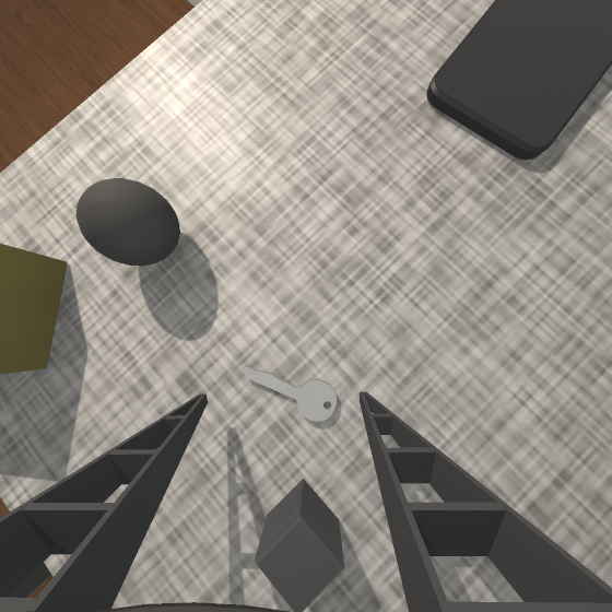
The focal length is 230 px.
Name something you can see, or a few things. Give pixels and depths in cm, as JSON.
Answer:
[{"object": "key", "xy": [303, 393], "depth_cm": 11.5}, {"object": "ball", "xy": [128, 222], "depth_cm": 9.6}, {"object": "phone", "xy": [526, 71], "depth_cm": 12.4}, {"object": "cube", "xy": [301, 546], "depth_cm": 8.9}]

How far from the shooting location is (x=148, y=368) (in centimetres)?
12.4

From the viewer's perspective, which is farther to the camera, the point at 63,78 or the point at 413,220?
the point at 63,78

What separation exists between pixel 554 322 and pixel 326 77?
0.616ft

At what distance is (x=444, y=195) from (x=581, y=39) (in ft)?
0.363

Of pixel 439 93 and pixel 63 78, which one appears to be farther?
pixel 63 78

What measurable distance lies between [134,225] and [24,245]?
0.335 feet

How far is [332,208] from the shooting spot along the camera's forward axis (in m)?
0.129

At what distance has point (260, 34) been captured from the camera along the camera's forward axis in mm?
144

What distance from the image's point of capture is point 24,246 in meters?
0.136

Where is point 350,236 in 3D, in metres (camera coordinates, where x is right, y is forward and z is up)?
(0.025, 0.127, 0.038)

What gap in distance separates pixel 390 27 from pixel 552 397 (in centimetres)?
22.8

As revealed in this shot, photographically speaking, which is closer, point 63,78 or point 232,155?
point 232,155

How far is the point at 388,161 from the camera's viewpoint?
0.429 ft

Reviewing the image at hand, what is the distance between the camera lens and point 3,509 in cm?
78.5

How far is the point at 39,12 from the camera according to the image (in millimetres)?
1013

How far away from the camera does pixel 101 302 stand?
0.426ft

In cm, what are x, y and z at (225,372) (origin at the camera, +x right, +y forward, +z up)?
(-4.3, 12.2, -3.5)
